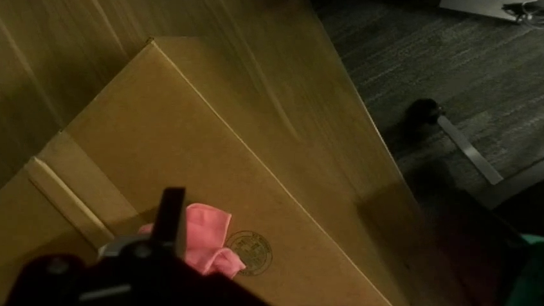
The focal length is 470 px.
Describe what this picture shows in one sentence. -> A dark gripper is at a piece of pink cloth over a brown cardboard box that sits on a wooden surface, with a dark floor visible off to the side.
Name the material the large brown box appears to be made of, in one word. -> Cardboard
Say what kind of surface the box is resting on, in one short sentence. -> It is resting on a brown wood-grain tabletop.
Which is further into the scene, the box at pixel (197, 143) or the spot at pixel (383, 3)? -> spot at pixel (383, 3)
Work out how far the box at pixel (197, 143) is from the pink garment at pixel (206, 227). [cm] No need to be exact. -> 9
